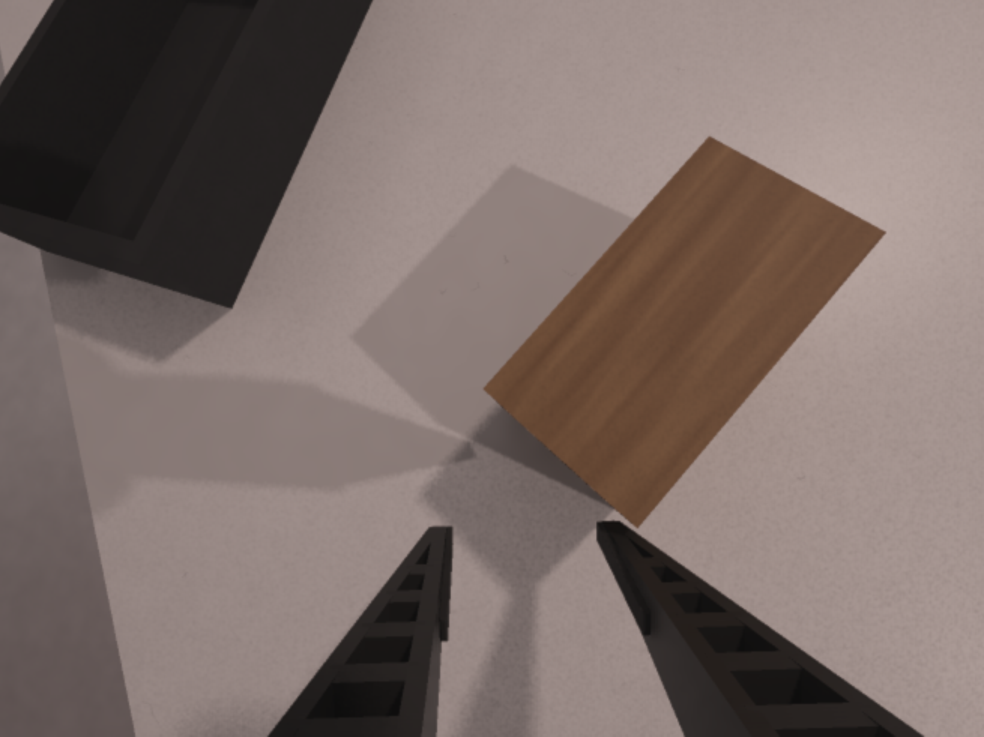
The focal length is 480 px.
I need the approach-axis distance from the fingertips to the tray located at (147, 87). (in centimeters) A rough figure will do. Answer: 13 cm
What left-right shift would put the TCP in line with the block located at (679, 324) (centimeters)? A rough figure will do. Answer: Right by 3 cm
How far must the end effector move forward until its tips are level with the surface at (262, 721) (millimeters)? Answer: 28 mm
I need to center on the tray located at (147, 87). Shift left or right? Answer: Left
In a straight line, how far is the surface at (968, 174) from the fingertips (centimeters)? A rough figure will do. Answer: 17 cm
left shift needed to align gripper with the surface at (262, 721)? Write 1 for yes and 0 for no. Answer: 1
